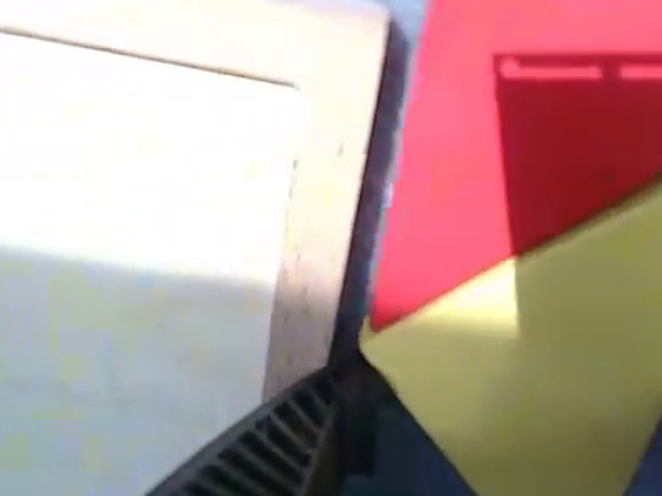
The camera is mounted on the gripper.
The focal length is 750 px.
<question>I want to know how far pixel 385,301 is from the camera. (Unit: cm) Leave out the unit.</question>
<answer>11.1</answer>
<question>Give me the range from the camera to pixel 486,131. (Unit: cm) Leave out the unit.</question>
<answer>9.7</answer>
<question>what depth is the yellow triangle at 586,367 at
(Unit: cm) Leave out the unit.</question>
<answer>10.4</answer>
